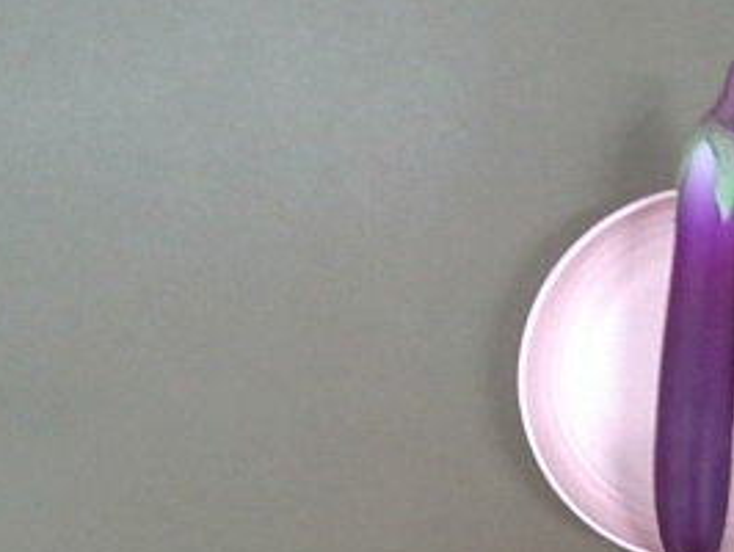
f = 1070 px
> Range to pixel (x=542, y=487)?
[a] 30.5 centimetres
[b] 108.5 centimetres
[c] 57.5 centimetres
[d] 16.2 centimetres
[c] 57.5 centimetres
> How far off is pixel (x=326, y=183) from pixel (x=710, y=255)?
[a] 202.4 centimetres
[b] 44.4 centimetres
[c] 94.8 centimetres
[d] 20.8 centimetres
[d] 20.8 centimetres
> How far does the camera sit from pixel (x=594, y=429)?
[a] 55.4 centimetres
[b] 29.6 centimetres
[a] 55.4 centimetres
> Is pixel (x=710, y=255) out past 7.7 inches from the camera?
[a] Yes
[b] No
[a] Yes
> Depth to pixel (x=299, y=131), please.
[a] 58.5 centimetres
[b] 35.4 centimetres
[a] 58.5 centimetres
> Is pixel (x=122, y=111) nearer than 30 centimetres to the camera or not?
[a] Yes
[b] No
[b] No
